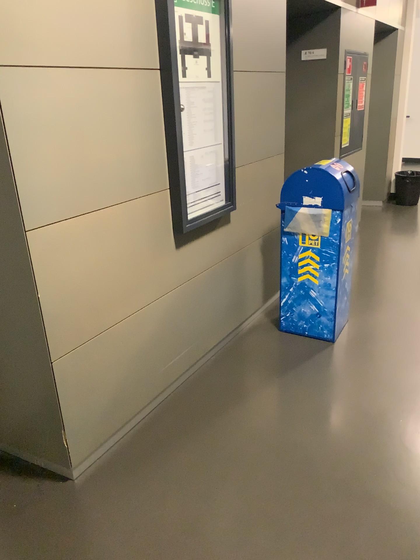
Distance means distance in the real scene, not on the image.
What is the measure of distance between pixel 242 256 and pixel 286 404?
3.27 ft

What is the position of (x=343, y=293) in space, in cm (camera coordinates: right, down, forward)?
(86, 12, 297)

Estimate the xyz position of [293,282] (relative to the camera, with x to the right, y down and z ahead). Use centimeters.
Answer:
(52, 5, 290)

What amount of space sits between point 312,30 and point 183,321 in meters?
2.83

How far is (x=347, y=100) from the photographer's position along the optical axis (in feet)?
14.5

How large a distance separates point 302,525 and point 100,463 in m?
0.88

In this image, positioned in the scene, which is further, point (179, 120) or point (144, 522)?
point (179, 120)

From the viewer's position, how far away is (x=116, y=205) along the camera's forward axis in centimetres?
191

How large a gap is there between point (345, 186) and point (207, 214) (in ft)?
2.93

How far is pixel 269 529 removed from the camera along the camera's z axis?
5.54 feet

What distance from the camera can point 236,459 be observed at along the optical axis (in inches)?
79.4

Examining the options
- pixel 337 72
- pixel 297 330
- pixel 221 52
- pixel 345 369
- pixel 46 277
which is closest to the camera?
pixel 46 277

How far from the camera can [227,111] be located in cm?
255

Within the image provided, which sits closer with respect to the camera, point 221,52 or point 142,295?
point 142,295

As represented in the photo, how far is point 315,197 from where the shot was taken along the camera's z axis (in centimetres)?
266

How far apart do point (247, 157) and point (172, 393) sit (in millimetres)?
1438

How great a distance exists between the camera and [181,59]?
212cm

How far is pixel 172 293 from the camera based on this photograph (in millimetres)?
2371

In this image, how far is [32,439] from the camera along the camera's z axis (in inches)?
77.8

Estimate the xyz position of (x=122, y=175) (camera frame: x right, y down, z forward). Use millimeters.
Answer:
(-356, -406, 1912)

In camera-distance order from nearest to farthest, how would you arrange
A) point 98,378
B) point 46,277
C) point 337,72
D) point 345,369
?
point 46,277 → point 98,378 → point 345,369 → point 337,72

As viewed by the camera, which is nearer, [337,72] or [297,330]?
[297,330]

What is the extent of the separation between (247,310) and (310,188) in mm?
940
